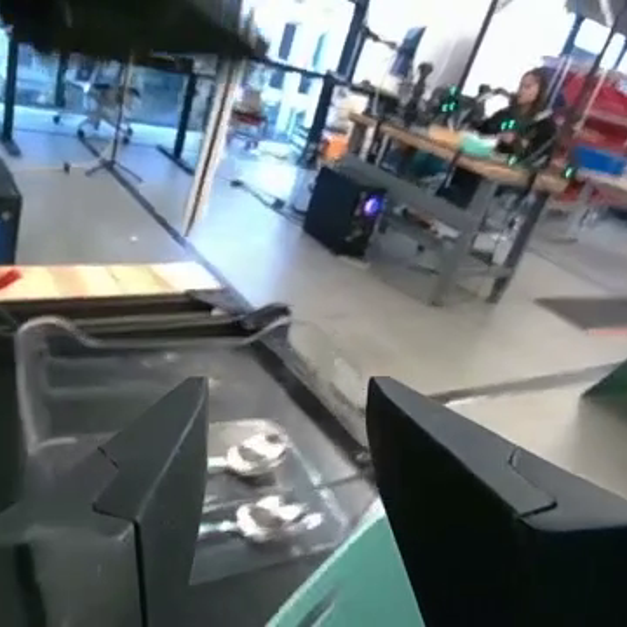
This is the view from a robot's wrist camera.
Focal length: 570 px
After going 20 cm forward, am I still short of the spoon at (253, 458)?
yes

